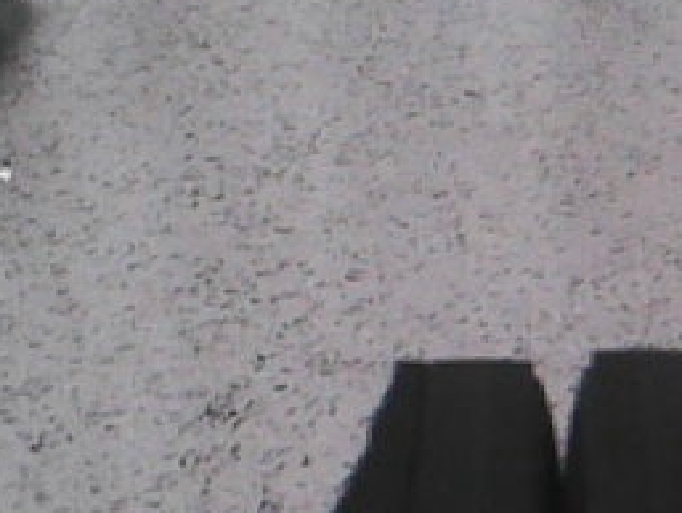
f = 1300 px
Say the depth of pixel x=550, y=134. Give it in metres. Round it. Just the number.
0.33
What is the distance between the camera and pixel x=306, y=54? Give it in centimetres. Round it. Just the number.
38
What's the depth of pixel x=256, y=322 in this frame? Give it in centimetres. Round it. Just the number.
28
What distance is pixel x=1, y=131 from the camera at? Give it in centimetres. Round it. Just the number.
35
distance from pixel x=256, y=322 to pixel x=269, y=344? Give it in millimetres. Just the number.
8
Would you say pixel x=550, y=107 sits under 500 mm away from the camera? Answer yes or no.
yes
